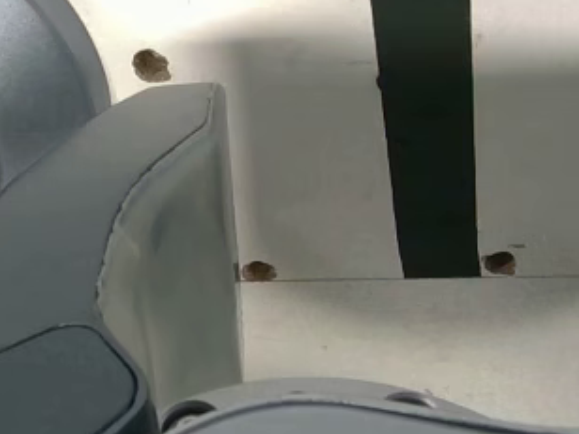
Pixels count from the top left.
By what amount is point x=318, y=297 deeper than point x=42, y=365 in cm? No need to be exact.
15cm
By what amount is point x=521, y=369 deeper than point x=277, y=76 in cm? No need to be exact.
6cm
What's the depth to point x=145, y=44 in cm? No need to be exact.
17cm
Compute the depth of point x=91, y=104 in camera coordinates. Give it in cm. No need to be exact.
17cm
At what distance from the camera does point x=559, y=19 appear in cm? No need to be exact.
15cm
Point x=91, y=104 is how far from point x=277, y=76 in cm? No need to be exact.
4cm
